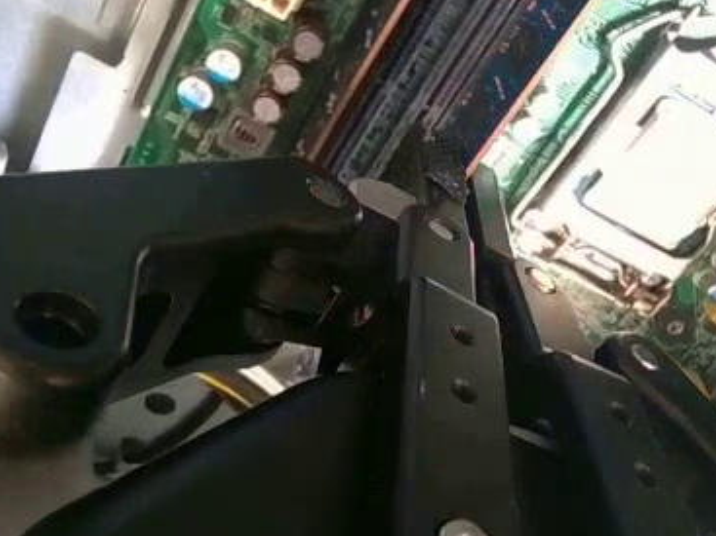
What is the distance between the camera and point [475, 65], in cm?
17cm
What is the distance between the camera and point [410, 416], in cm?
8cm
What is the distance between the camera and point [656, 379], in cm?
11cm
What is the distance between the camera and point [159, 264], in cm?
9cm
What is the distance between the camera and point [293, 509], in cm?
7cm
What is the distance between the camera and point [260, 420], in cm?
8cm
